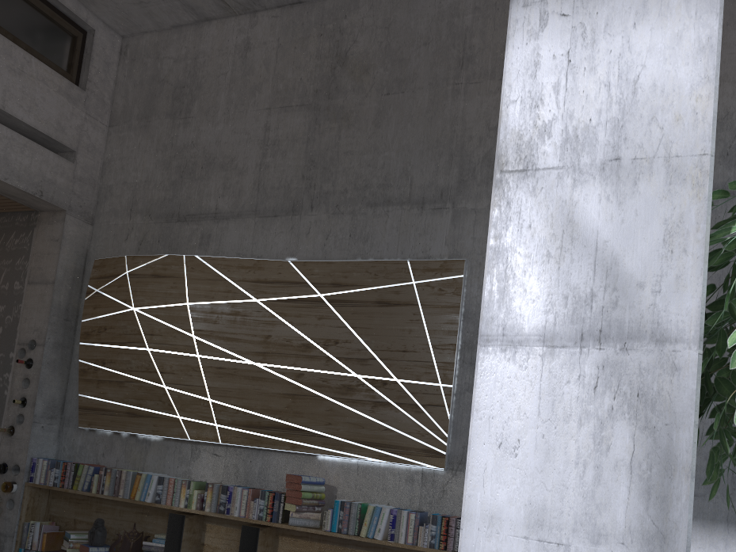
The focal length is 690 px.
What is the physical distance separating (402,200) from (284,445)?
2.09m

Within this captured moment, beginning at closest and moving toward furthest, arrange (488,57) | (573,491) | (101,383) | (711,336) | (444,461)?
(573,491), (711,336), (444,461), (488,57), (101,383)

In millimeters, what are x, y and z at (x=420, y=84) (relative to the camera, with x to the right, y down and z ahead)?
(405, -1465, 5683)

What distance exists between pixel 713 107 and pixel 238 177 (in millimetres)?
5160

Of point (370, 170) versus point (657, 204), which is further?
point (370, 170)

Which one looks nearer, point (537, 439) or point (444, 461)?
point (537, 439)

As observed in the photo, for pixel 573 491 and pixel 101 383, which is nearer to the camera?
pixel 573 491

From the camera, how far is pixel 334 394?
204 inches

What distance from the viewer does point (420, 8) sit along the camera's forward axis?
5874mm

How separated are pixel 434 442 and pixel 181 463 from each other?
221cm

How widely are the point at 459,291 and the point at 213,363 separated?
2048mm

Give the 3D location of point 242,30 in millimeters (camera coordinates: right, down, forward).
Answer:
(-1113, -2152, 6580)

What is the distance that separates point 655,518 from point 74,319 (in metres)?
6.19

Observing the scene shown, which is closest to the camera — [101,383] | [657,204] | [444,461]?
[657,204]

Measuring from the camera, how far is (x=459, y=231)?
5.21 m

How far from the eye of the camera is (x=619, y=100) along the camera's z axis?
1.41m

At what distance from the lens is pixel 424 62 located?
18.8ft

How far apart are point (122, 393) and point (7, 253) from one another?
1927 millimetres

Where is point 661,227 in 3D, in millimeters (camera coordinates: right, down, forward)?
(540, -87, 1310)

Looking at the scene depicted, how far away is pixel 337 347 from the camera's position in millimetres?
5295

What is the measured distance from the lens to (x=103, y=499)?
5.82 metres

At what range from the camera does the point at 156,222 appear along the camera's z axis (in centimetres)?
641

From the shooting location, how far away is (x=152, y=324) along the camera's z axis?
18.7 ft
